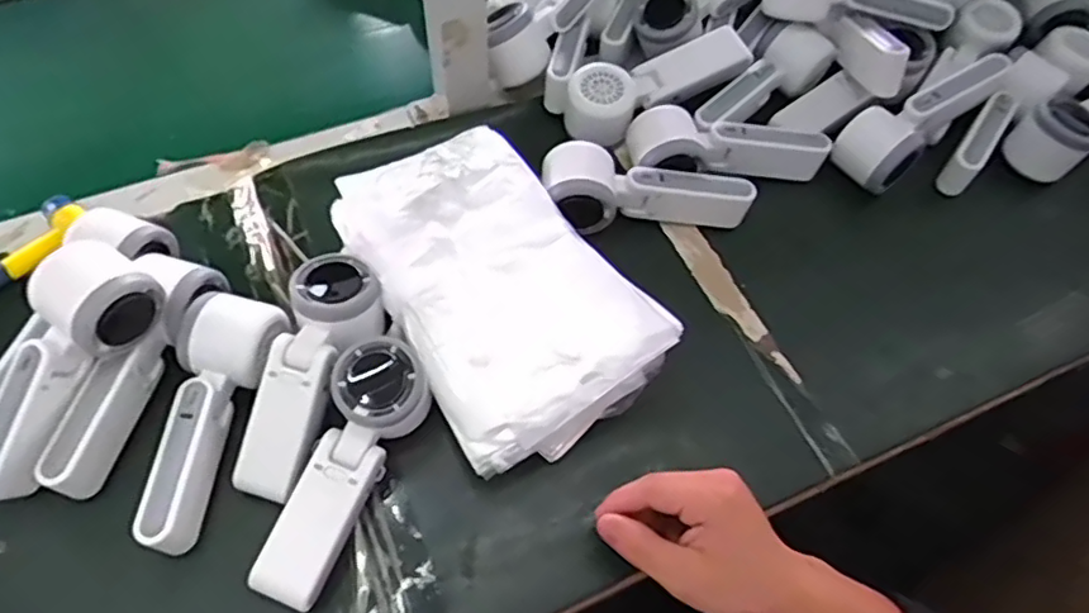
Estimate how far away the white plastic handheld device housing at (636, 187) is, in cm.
58.7
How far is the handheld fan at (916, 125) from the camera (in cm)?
62.0
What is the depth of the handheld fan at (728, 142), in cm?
60.9
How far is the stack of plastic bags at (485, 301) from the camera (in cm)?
53.1
